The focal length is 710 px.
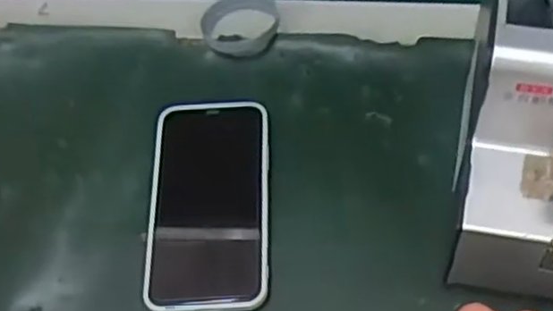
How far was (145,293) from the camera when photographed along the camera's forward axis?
0.43m

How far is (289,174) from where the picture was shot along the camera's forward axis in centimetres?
47.1

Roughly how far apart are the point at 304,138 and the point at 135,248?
13.3cm

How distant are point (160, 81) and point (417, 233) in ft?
0.69

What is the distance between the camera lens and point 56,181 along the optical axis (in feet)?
1.57

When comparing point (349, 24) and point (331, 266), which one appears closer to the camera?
point (331, 266)

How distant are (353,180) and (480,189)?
118 mm

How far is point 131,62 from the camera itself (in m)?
0.52

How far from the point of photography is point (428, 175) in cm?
45.7

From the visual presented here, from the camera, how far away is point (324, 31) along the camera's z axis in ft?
1.69

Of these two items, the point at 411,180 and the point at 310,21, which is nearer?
the point at 411,180

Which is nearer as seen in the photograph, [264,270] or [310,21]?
[264,270]

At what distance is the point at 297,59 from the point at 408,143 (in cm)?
10.2

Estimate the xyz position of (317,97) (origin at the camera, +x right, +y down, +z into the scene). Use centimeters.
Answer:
(2.9, -4.0, 49.7)

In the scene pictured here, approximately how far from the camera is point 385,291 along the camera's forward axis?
42.2cm

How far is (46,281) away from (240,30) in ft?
0.71

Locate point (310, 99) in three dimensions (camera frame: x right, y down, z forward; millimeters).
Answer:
(24, -39, 497)

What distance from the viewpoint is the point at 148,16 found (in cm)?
54.8

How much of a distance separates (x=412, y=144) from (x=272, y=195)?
0.10 meters

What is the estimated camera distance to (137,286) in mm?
432

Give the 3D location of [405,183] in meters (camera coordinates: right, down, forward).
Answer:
(0.085, 0.018, 0.459)
